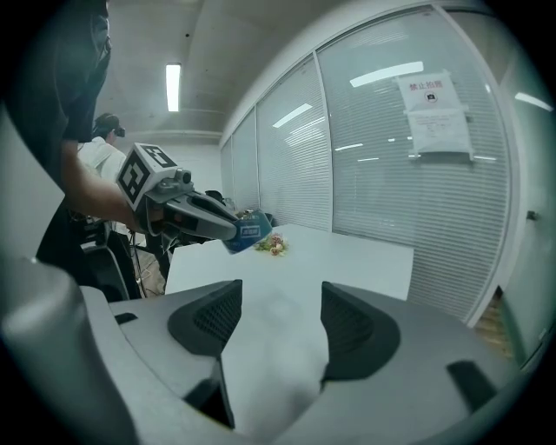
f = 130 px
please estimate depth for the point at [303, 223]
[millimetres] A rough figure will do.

About 1160 mm.

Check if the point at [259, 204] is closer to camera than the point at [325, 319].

Nope.

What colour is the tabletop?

The tabletop is white.

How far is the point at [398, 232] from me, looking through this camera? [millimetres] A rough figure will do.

About 582 mm.

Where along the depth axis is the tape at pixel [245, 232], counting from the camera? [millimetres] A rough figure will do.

About 198 mm.

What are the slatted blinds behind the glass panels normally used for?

They are normally used to block light and give privacy.

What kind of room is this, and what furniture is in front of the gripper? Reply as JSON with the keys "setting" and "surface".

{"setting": "indoor office or lab-like room", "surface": "table"}

